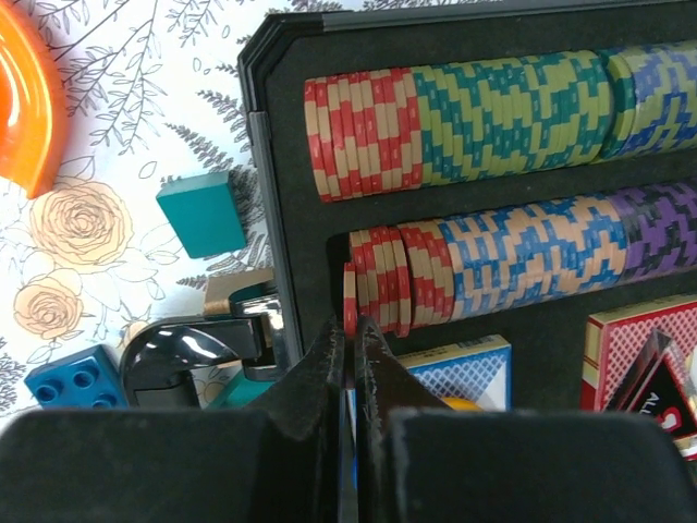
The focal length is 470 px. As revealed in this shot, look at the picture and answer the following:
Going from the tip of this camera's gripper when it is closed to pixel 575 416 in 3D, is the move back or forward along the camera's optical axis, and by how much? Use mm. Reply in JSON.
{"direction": "back", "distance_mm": 116}

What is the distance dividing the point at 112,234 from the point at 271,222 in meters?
0.085

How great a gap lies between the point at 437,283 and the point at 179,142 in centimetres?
11.8

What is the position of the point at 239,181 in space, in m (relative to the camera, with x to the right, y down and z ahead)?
(-0.047, -0.034, 0.201)

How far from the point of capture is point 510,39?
15.5cm

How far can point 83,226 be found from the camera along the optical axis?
7.64 inches

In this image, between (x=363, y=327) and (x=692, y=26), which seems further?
(x=692, y=26)

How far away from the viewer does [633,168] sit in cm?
17.8

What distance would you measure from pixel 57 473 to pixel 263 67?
13.3cm

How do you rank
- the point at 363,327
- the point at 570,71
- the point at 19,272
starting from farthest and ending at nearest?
the point at 19,272, the point at 570,71, the point at 363,327

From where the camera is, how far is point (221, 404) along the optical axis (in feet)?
0.689

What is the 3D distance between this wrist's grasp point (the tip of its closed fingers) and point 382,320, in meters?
0.016

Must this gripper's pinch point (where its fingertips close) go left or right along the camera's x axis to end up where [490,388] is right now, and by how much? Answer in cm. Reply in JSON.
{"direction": "right", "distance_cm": 5.6}

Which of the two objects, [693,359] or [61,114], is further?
[693,359]

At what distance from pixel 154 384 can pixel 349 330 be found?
0.098 meters

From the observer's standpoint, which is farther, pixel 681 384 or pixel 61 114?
pixel 681 384

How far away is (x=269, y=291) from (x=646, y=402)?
0.166m

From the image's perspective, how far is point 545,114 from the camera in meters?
0.148

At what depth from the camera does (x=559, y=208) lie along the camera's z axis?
0.560 ft

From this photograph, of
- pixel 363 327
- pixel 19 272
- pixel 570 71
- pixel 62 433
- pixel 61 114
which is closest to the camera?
pixel 62 433

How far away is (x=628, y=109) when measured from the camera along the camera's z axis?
153 mm

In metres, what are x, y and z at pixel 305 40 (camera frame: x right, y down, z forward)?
(-0.013, -0.067, 0.143)

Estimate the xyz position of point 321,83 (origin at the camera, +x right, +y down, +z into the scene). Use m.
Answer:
(-0.008, -0.054, 0.143)

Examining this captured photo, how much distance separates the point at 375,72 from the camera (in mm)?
147

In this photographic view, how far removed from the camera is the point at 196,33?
0.181 m

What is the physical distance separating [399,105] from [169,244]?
0.119m

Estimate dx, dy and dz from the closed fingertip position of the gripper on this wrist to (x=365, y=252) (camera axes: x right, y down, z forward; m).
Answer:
(0.005, -0.023, 0.009)
